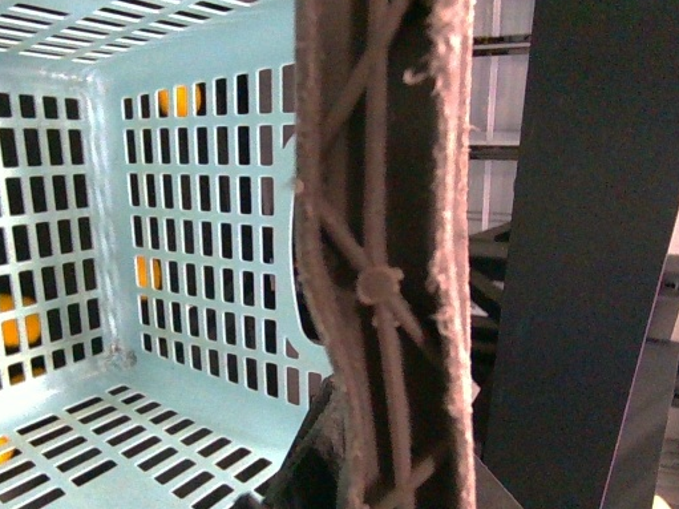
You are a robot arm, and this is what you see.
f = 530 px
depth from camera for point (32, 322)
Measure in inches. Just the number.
12.4
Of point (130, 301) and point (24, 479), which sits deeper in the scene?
point (130, 301)
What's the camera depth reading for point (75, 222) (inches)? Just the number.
13.0
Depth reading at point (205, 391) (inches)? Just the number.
13.2
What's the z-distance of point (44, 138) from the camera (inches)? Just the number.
12.1
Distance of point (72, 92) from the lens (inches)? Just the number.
12.6
